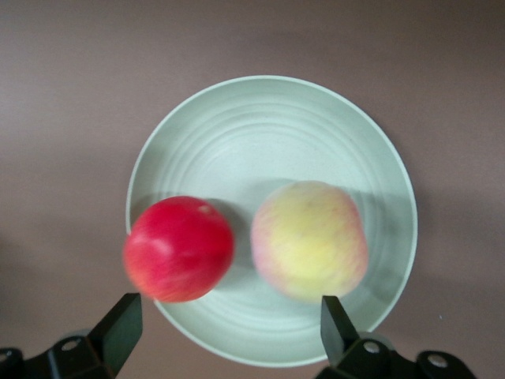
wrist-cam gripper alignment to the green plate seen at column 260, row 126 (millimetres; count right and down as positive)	(17, -101)
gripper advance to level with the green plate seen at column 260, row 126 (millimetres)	97
